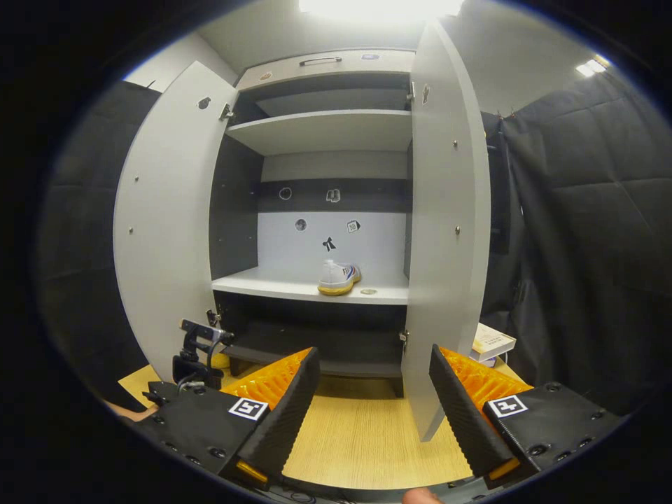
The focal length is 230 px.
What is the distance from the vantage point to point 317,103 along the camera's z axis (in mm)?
542

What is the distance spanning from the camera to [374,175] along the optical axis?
66.9cm

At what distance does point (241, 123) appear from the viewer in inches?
19.10

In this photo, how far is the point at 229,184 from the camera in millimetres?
541

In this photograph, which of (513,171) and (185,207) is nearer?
(185,207)

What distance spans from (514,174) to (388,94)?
83.3 cm

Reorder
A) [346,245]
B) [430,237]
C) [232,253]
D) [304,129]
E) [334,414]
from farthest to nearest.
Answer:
[346,245] > [232,253] > [304,129] > [334,414] > [430,237]

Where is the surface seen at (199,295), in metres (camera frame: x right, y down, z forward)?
(-0.319, 0.108, 0.439)

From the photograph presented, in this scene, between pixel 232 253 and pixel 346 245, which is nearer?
pixel 232 253

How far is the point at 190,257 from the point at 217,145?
308mm

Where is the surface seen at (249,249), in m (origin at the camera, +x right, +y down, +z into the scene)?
(-0.284, -0.010, 0.696)

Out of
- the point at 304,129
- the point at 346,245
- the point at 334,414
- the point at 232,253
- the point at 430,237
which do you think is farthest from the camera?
the point at 346,245

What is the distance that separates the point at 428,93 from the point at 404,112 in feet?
0.556

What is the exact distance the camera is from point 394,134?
20.17 inches

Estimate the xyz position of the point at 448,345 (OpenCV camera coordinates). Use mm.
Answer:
(106, 104, 180)

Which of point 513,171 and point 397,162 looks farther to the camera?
point 513,171

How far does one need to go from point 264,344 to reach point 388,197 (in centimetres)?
60.7

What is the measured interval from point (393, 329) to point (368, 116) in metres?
0.662

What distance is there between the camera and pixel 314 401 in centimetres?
43.4

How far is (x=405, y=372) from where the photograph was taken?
14.27 inches

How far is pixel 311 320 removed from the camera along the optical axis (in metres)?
0.701

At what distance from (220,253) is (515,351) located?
1295mm

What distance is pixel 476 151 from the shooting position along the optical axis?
13.9 centimetres
